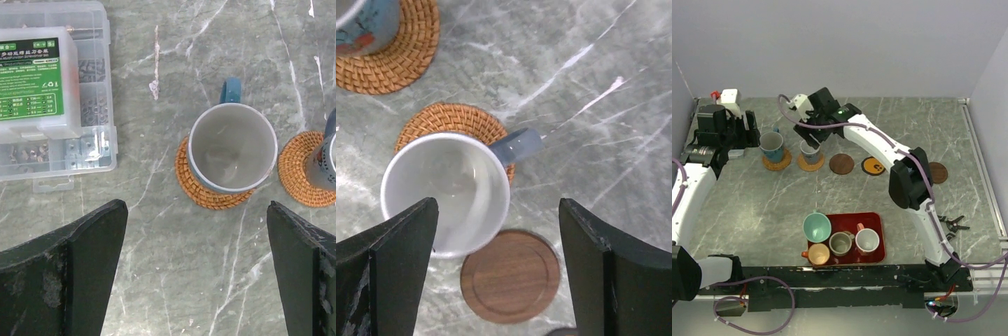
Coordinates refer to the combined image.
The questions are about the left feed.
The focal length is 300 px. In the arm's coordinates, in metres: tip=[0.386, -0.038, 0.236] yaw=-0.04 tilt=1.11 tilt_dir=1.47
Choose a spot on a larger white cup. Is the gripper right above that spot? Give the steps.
Larger white cup: pixel (232, 157)
Spot straight below the gripper: (180, 224)
Offset right in the picture ≈ 0.063 m
Offset up in the picture ≈ 0.084 m
Picture right, in the arm's axes = (cos(yaw), sin(yaw)) = (cos(-0.04), sin(-0.04)) = (0.999, -0.040)
Picture up, in the arm's axes = (-sin(yaw), cos(yaw)) = (0.040, 0.999)
Move = offset right × picture right + offset up × picture up = 0.063 × (0.999, -0.040) + 0.084 × (0.040, 0.999) = (0.066, 0.081) m
Target = tip + move = (0.386, -0.038) + (0.066, 0.081) = (0.452, 0.043) m
Length of the move = √(0.066² + 0.081²) = 0.104 m
Lined up (within 0.02 m)? 0.104 ≥ 0.02, so no
